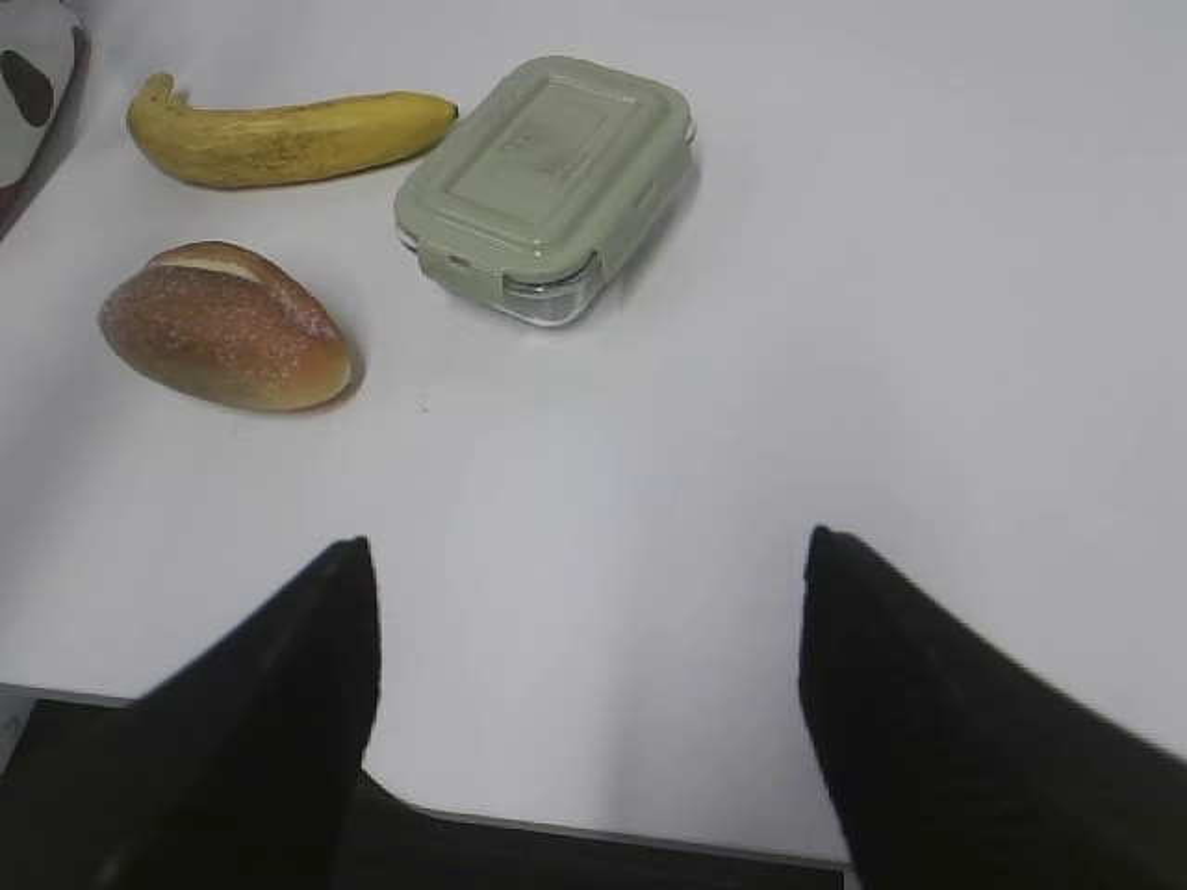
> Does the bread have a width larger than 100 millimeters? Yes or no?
no
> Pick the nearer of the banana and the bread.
bread
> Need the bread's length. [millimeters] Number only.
97
